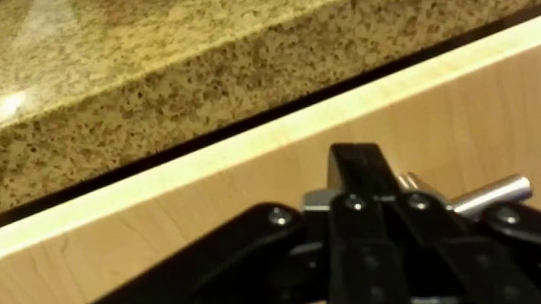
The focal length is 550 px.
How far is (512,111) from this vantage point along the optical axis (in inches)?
9.43

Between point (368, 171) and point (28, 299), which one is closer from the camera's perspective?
point (368, 171)

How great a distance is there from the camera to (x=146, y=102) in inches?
8.89

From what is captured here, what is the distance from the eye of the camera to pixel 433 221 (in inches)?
4.79

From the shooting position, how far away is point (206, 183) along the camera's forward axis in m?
0.225

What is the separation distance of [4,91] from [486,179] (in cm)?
22.6

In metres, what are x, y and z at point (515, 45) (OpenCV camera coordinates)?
(0.101, -0.044, 0.226)

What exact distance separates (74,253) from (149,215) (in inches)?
1.39

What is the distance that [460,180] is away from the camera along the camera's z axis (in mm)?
254

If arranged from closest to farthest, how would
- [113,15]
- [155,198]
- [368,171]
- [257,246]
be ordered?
[257,246] → [368,171] → [155,198] → [113,15]

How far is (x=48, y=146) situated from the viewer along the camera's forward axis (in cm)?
22.6

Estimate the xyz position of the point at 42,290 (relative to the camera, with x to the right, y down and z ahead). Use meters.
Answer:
(-0.097, 0.059, 0.233)

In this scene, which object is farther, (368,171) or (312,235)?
(368,171)

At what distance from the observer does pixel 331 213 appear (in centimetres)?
12.5

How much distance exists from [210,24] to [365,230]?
147mm

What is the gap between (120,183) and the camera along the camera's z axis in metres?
0.231

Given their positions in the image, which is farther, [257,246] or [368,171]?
[368,171]

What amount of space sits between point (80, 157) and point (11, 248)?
0.148 ft

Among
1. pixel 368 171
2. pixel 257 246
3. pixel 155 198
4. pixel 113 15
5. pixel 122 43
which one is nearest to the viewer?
pixel 257 246

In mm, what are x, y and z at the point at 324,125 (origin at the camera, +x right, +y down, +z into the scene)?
(22, -11, 225)

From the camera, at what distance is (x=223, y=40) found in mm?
220

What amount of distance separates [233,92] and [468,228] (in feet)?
0.434
